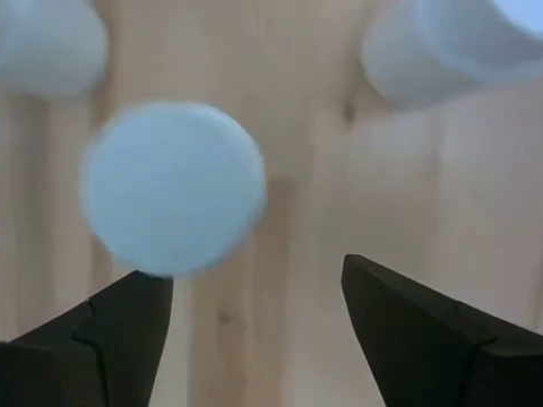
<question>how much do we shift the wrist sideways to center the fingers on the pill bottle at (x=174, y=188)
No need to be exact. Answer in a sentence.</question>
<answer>The side offset from the fingertips to the pill bottle at (x=174, y=188) works out to 2 centimetres left.</answer>
